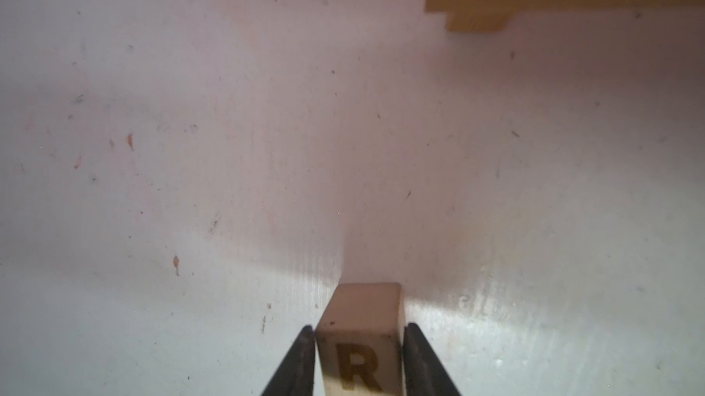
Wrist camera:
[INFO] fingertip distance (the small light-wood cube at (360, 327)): 0.015 m.
